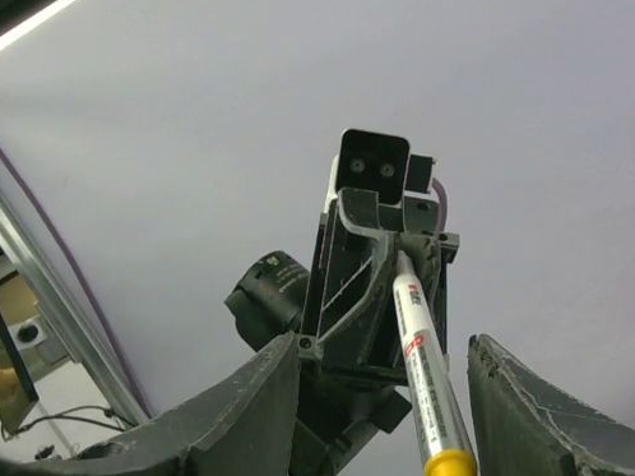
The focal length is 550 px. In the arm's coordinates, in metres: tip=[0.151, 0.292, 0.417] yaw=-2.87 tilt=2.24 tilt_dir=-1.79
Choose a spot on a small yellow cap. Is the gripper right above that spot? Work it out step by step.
Small yellow cap: pixel (449, 467)
Going straight down, the gripper lands at: (389, 354)
Gap right in the picture: about 0.003 m
Gap up in the picture: about -0.048 m
Picture right, in the arm's axes = (cos(yaw), sin(yaw)) = (cos(-2.87), sin(-2.87)) = (-0.963, -0.268)
Picture up, in the arm's axes = (-sin(yaw), cos(yaw)) = (0.268, -0.963)
Move = gap right * picture right + gap up * picture up = 0.003 * (-0.963, -0.268) + (-0.048) * (0.268, -0.963) = (-0.016, 0.045) m
Goal = tip + move = (0.151, 0.292) + (-0.016, 0.045) = (0.135, 0.337) m
Length of the move = sqrt((-0.016)^2 + 0.045^2) = 0.048 m
Lined up (within 0.02 m)? 0.048 >= 0.02, so no
